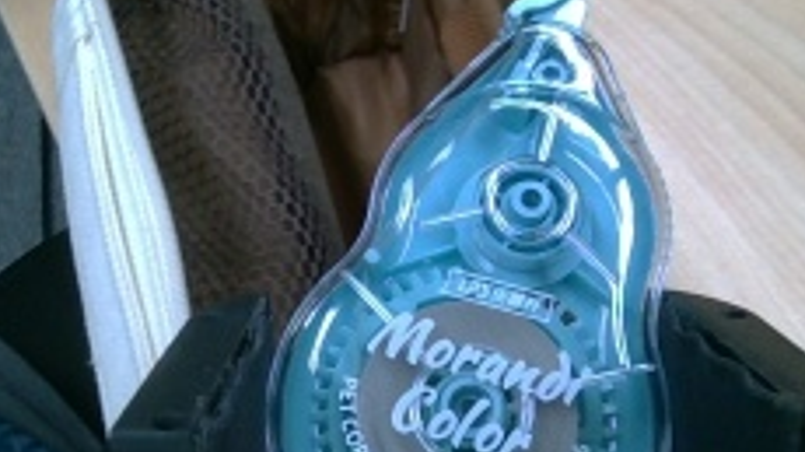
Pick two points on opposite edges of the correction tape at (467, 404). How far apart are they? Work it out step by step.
Actual size: about 4.2 cm
Opposite edges: (313, 290), (656, 290)
Size in pixels = 656 - 313 = 343 px
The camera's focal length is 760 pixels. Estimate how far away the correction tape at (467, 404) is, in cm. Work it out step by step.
Distance = focal length * actual size / size in pixels = 760 * 4.2 / 343 = 9.3 cm
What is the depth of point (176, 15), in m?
0.20
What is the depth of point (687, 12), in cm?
26.4
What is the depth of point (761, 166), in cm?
24.1
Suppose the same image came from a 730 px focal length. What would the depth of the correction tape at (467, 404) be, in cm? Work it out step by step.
Distance = focal length * actual size / size in pixels = 730 * 4.2 / 343 = 8.9 cm
